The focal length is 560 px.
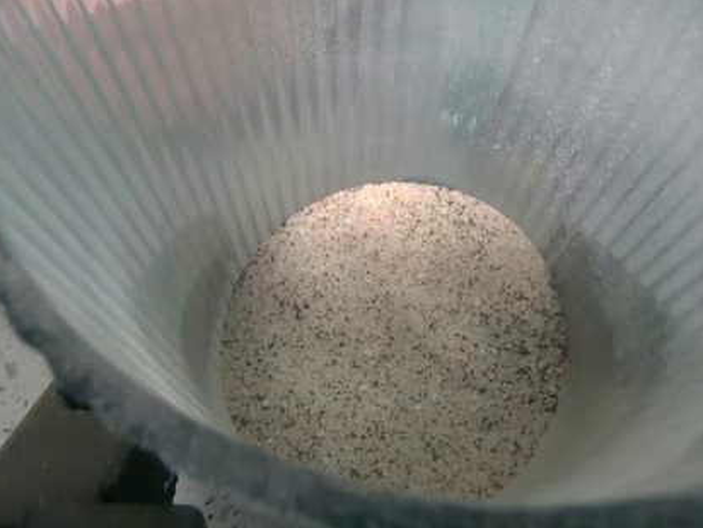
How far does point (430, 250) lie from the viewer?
0.512 feet

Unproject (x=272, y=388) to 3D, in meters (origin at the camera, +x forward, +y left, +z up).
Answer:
(0.139, 0.020, -0.031)

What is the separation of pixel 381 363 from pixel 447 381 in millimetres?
17

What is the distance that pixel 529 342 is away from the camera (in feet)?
0.479

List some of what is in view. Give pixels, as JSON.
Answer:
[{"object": "cup", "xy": [135, 161]}]

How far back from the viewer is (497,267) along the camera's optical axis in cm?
15.4

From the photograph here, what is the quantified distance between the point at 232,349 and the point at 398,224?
0.190 feet

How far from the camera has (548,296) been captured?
0.497 ft

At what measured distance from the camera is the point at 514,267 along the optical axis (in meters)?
0.155

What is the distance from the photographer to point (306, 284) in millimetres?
152

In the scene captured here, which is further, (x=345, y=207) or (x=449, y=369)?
(x=345, y=207)

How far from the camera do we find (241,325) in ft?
0.481

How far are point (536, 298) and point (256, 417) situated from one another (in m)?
0.080

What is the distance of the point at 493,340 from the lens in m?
0.146

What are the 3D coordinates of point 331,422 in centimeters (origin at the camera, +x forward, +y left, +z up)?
(13.6, 0.5, -3.9)

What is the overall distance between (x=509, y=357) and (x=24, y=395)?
0.419ft
